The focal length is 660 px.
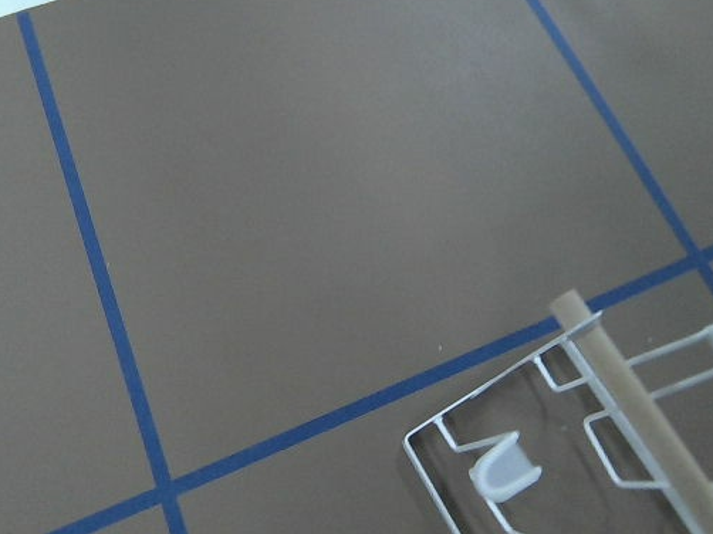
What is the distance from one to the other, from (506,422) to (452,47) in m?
0.30

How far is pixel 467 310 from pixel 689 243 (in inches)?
6.91

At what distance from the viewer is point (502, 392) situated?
0.45 meters

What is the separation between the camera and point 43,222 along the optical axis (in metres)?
0.47

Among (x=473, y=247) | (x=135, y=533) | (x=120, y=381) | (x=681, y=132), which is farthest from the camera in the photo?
(x=681, y=132)

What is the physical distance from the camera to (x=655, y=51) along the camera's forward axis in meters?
0.55

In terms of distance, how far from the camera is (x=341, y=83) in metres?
0.53

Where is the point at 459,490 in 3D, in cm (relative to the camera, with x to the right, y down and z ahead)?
(6.6, 14.3, 42.9)

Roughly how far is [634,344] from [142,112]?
1.318 feet

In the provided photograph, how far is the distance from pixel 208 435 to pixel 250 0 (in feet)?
1.16

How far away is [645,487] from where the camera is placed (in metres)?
0.43

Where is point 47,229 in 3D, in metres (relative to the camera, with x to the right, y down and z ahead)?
(-0.225, -0.027, 0.473)

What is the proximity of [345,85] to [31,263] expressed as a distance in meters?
0.27

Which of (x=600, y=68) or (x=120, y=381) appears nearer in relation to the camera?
(x=120, y=381)

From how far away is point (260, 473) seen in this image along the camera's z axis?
42.7cm

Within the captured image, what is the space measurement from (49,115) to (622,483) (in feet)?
1.60

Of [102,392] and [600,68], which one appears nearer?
[102,392]

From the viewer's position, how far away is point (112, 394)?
1.436ft

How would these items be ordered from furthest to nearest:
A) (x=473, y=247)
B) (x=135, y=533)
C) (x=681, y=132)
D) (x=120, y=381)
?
(x=681, y=132)
(x=473, y=247)
(x=120, y=381)
(x=135, y=533)

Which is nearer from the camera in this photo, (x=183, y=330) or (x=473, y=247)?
(x=183, y=330)

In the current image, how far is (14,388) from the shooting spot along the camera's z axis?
436 millimetres

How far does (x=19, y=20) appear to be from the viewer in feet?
1.74

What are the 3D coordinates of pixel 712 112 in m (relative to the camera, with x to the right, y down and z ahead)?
(0.284, -0.123, 0.532)
